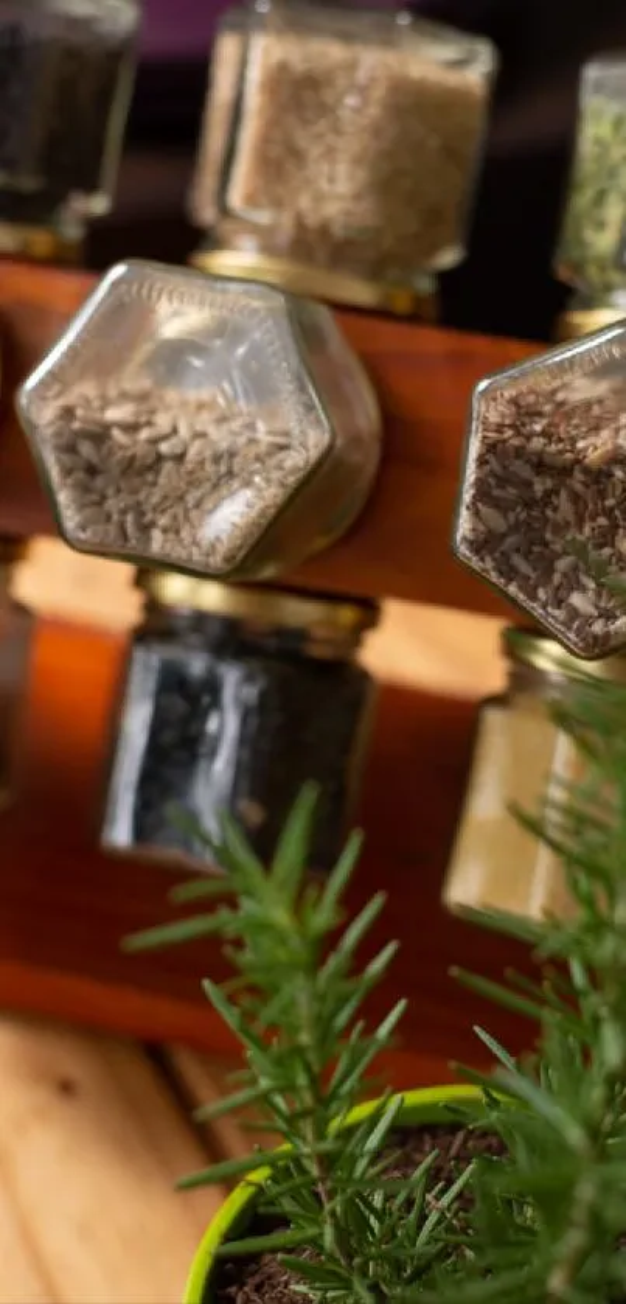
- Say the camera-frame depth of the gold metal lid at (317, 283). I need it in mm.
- The gold metal lid at (317, 283) sits about 416 millimetres away.
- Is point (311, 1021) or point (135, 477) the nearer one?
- Going with point (311, 1021).
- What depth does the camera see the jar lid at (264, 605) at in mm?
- 406 millimetres, roughly.
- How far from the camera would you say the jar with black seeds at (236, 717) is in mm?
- The depth is 406 millimetres.
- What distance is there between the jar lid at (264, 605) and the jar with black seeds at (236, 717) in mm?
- Looks like 20 millimetres.
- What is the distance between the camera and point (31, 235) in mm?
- Its depth is about 436 millimetres.
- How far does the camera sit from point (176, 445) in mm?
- Roughly 357 millimetres from the viewpoint.
